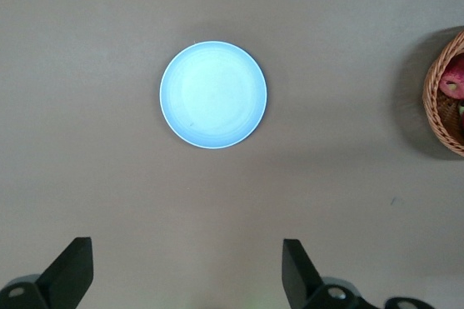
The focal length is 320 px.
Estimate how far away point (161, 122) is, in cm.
63.4
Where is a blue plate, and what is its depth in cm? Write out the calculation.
Location: (213, 94)
Endpoints: (159, 94), (266, 94)
Apparent span = 266 − 159 = 107 px
Physical span ≈ 19.9 cm
Distance = focal length × physical span ÷ apparent span = 320 × 19.9 ÷ 107 = 59.5 cm
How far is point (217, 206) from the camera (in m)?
0.660
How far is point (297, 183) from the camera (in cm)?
64.4
